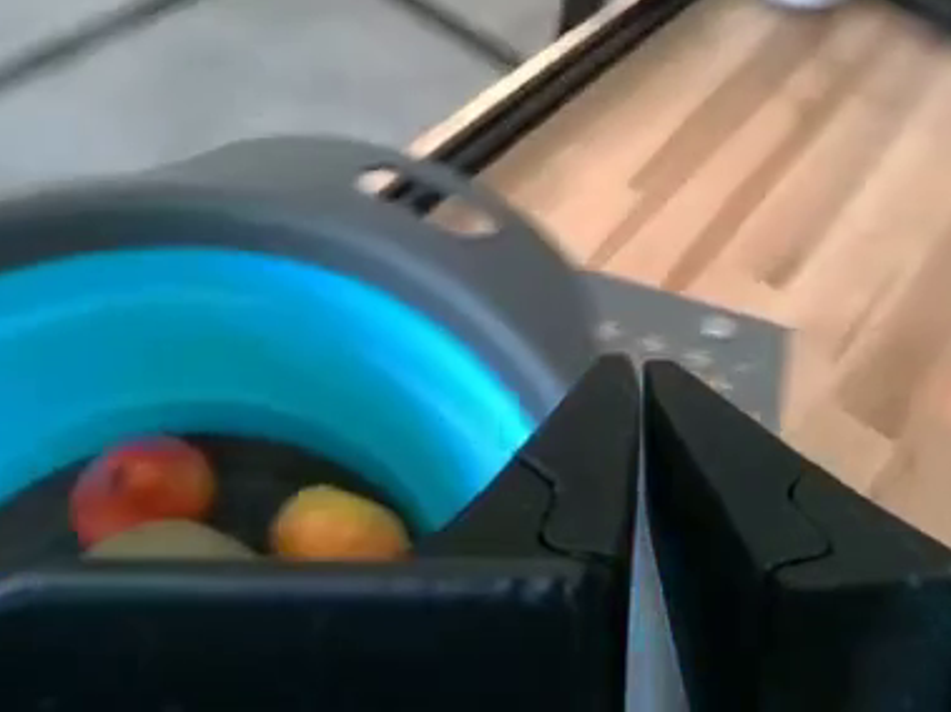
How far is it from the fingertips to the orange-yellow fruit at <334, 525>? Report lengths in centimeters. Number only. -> 11.2
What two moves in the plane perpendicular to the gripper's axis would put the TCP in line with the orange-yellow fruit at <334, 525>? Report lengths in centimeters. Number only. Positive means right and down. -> [-6.4, 6.7]
